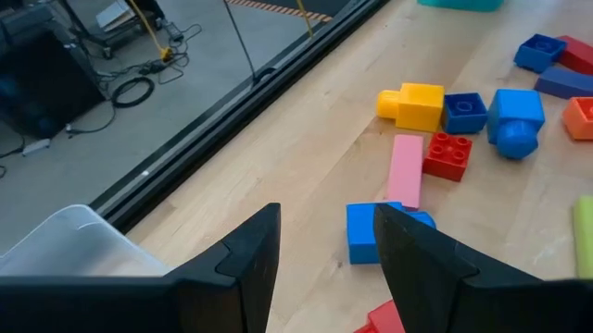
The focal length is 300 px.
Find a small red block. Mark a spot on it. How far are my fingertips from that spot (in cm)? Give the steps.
Where the fingertips would meet: pixel (326, 222), depth: about 11.0 cm
Small red block: pixel (449, 148), depth: about 24.4 cm
Forward = object depth - fingertip depth = 24.4 - 11.0 = 13.4 cm
Right of the fingertips: about 11.3 cm
Down from the fingertips: about -3.6 cm
Total distance = sqrt(forward^2 + right^2 + down^2) = sqrt(13.4^2 + 11.3^2 + (-3.6)^2) = 17.9 cm
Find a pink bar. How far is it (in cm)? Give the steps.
Position in the image: (406, 155)
Edges: (390, 171), (420, 173)
Apparent span = sqrt((420 - 390)^2 + (173 - 171)^2) = 30 px
Real span: about 2.3 cm
Distance = focal length * real span / apparent span = 300 * 2.3 / 30 = 23.0 cm
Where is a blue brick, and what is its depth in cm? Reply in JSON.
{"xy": [562, 83], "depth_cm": 27.6}
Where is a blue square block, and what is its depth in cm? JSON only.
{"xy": [464, 118], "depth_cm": 26.0}
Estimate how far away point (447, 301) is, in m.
0.063
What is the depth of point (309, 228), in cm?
23.7
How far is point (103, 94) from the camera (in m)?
2.012
